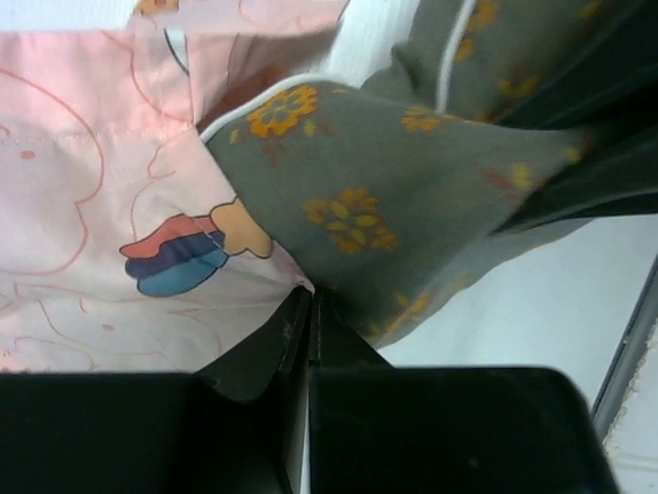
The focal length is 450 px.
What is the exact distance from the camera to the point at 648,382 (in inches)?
13.54

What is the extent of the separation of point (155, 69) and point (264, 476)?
197 mm

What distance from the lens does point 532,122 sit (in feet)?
0.297

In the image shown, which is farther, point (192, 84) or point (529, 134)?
point (192, 84)

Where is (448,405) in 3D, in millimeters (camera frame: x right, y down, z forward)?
(9, 12, 32)

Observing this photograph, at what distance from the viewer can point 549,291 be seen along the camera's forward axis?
1.048ft

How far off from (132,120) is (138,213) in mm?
44

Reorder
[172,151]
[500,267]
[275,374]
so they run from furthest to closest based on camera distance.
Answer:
[500,267], [172,151], [275,374]

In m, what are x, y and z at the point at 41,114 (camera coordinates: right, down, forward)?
(-0.137, -0.064, 0.212)

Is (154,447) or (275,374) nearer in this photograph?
(154,447)

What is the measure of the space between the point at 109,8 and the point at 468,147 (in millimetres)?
241

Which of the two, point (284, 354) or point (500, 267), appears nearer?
point (284, 354)

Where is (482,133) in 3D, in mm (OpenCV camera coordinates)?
(32, -24, 94)

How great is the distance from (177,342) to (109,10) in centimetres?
18.6

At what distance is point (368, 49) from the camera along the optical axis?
26.5 centimetres

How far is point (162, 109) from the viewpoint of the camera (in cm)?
20.9

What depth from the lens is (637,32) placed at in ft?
0.230

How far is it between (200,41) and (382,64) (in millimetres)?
112

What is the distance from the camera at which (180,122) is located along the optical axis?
208 millimetres

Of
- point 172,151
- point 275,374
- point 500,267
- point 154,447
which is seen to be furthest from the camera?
point 500,267

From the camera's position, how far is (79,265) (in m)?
0.214

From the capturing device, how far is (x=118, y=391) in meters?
0.034

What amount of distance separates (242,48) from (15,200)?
5.09 inches
